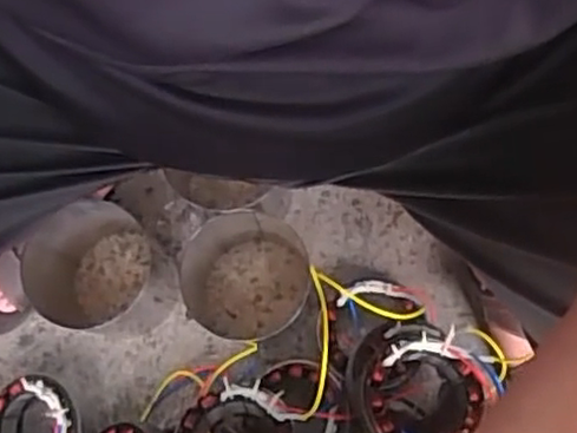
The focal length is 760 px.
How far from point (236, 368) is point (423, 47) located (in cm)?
55.3

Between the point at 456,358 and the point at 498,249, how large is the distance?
0.285 m

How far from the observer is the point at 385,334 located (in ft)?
2.477

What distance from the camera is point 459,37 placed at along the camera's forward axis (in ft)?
1.101

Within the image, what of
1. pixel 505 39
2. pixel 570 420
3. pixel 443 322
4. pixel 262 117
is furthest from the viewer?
pixel 443 322

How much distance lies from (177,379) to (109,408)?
8.1 centimetres

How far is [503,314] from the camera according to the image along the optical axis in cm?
77.8

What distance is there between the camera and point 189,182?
0.881 meters

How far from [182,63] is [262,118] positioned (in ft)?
0.195

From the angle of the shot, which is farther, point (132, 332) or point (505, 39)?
point (132, 332)

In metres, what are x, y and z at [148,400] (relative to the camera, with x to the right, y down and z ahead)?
(-0.152, 0.200, 0.840)

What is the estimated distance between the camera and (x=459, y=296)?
0.843 meters

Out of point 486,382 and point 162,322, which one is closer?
point 486,382

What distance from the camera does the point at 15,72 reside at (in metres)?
0.469

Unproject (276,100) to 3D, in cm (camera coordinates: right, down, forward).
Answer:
(-0.6, -5.9, 38.6)

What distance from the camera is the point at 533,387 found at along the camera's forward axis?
0.905ft

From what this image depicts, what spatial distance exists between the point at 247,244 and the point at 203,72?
0.518m

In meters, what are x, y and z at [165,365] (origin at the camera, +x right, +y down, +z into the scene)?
(-0.135, 0.163, 0.848)

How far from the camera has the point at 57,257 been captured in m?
0.804

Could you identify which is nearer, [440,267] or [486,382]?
[486,382]

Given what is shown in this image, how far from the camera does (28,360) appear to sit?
854mm

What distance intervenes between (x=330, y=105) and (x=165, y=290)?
0.511 metres

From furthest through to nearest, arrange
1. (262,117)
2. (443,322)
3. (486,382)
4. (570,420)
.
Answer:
(443,322), (486,382), (262,117), (570,420)
